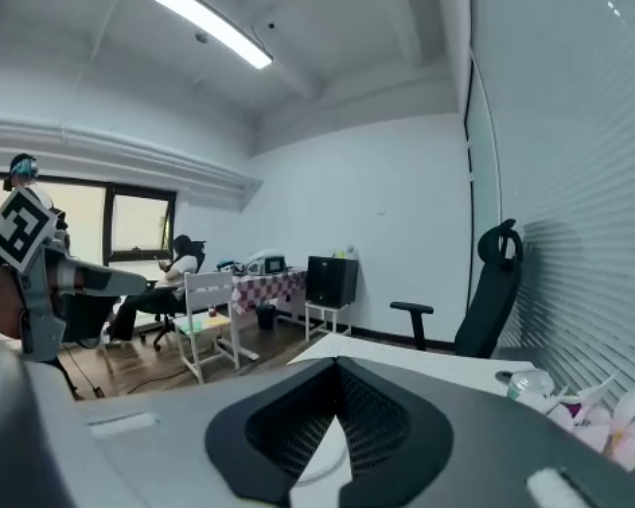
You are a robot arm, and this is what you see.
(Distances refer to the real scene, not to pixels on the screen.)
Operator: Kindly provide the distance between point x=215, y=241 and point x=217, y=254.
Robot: ~0.6 ft
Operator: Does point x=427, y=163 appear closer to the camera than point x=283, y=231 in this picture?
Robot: Yep.
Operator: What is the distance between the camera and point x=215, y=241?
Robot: I'd say 10.1 ft.
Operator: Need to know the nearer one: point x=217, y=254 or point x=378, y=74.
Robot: Point x=378, y=74 is the nearer one.
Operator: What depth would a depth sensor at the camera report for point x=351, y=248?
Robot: Roughly 7.2 ft from the viewpoint.
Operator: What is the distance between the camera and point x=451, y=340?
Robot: About 5.6 ft from the camera.
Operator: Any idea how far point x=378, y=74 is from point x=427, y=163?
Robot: It's about 5.1 ft.
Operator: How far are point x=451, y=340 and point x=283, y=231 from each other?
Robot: approx 8.3 ft
